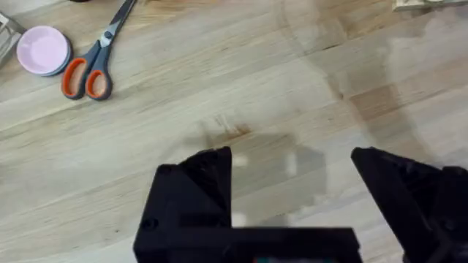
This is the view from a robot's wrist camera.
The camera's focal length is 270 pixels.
- For my lab report, what is the width of the small pink round dish?
(A) 1.9 cm (B) 7.9 cm (C) 4.9 cm (D) 3.0 cm
- (B)
